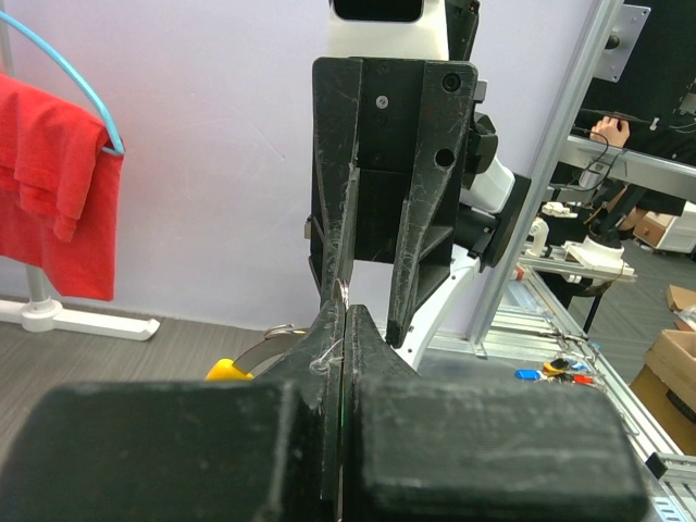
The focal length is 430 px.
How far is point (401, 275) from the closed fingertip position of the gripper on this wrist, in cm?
2.9

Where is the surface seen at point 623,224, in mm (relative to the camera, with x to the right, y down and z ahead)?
(859, -118, 1314)

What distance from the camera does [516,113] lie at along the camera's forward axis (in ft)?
2.234

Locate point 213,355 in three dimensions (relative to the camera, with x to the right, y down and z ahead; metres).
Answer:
(-0.223, 0.154, 0.705)

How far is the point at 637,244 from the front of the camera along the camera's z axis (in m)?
4.228

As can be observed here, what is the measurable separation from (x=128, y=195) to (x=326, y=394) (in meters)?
0.752

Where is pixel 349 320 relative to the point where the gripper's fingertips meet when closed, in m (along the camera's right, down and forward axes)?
(0.003, 0.000, -0.025)

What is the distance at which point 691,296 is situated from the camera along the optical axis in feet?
10.180

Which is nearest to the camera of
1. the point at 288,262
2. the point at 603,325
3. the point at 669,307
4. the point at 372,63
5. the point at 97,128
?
the point at 372,63

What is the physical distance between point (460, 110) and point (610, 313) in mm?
3128

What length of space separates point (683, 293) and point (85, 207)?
385.8 cm

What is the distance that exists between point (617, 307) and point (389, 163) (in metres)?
3.282

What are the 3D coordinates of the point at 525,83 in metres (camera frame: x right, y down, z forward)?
(0.278, -0.280, 0.661)

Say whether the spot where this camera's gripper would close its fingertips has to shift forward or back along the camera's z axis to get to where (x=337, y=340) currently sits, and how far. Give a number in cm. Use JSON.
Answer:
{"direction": "back", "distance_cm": 4.4}

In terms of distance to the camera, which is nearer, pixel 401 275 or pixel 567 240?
pixel 401 275

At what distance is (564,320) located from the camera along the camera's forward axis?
1.018 meters

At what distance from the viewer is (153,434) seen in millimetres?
33

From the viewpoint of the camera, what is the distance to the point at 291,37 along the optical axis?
0.621 m

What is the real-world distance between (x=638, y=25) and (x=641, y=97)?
119mm

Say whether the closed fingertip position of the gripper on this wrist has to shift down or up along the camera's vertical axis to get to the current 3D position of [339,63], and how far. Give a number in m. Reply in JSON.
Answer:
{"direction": "up", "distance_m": 0.102}

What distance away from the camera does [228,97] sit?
65.4cm

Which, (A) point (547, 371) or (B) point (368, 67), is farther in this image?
(A) point (547, 371)

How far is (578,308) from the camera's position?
5.979 ft

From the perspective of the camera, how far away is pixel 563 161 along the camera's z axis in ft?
3.107

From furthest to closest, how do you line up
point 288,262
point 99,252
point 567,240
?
point 567,240, point 288,262, point 99,252

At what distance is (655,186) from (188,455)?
42.14 inches
